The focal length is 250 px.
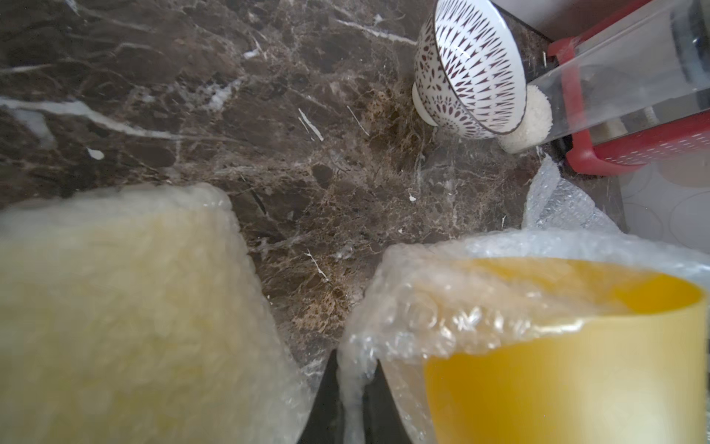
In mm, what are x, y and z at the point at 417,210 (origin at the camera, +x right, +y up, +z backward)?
(59, 9, -223)

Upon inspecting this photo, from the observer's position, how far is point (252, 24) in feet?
0.558

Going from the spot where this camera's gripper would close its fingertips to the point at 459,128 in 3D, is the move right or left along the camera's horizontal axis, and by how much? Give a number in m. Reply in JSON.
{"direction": "right", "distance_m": 0.084}

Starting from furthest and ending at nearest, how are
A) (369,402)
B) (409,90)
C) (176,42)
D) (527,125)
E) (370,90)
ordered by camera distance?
(527,125) > (409,90) > (370,90) > (176,42) > (369,402)

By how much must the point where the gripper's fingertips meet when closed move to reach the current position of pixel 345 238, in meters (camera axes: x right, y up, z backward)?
(-0.005, 0.039, -0.091)

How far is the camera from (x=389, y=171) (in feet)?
0.700

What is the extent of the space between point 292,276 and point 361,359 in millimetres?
92

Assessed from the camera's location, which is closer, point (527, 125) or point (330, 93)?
point (330, 93)

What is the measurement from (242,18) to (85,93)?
99 millimetres

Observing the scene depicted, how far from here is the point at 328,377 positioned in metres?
0.078

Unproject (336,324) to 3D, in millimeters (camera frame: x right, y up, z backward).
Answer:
(-10, -68, -175)

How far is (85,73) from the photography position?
0.413 feet

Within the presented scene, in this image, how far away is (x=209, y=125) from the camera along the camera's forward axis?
0.150 metres

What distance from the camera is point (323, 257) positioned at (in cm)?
17.6

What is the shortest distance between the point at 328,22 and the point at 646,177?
0.692 meters

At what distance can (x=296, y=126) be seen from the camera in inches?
6.96

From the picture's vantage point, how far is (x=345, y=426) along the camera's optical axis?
0.225ft

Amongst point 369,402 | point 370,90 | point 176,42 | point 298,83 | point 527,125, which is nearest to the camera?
point 369,402

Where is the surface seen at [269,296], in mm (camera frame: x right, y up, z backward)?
(-51, -44, -156)

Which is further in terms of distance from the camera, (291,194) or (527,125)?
(527,125)

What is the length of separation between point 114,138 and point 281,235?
3.83 inches

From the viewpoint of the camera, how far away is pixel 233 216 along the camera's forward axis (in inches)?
5.94

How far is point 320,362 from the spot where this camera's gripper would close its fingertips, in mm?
83

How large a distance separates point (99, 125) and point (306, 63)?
12.9cm

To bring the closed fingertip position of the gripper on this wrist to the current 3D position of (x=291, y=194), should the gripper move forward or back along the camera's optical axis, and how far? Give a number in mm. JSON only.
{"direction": "forward", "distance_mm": 75}

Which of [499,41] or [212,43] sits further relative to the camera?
[499,41]

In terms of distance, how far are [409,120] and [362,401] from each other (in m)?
0.215
